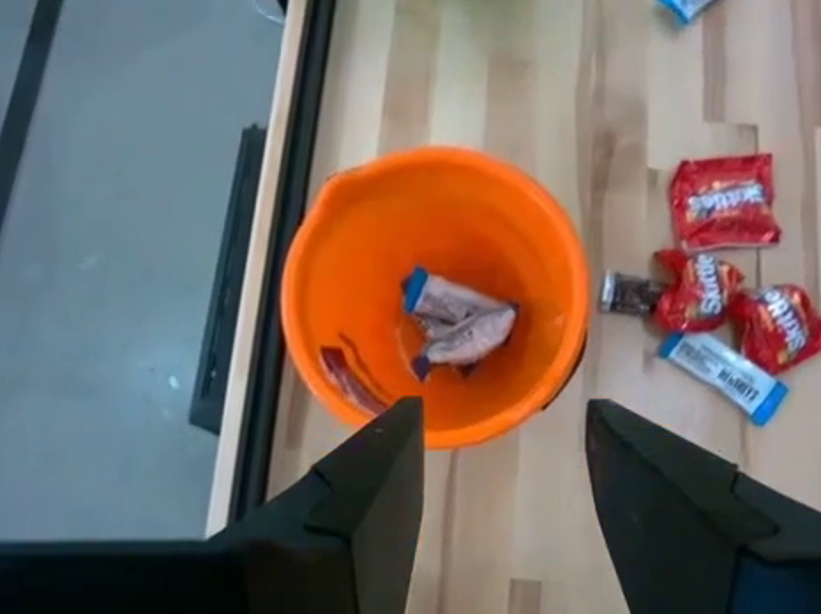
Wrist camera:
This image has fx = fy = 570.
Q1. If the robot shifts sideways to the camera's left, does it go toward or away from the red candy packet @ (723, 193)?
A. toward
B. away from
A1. B

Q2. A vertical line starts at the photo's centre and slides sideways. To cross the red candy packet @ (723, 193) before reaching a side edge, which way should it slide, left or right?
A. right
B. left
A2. A

